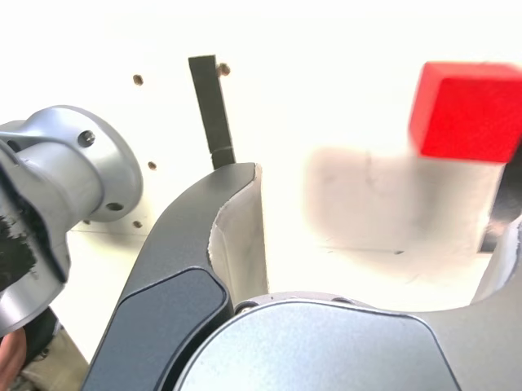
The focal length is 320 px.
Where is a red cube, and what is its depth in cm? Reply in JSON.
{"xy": [466, 111], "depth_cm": 14.4}
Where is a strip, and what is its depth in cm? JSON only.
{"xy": [210, 105], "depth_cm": 21.6}
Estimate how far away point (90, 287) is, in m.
0.37
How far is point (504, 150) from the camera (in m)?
0.15
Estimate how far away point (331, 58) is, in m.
0.18
